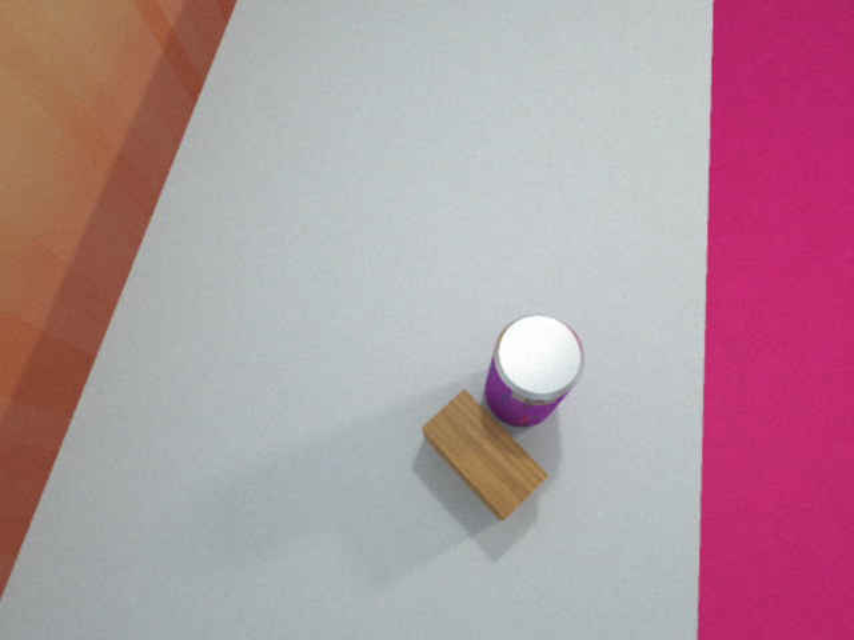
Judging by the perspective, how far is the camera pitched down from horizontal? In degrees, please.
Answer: ~70°.
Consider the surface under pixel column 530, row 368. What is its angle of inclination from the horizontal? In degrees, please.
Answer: ~0°.
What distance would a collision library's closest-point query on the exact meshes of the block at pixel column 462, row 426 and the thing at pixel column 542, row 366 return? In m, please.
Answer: ~0.012 meters.
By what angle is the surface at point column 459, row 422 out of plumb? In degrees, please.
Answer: ~90°.
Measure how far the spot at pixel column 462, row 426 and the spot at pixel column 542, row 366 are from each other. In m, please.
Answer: ~0.093 meters.
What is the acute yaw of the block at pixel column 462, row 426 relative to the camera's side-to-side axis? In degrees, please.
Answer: ~48°.
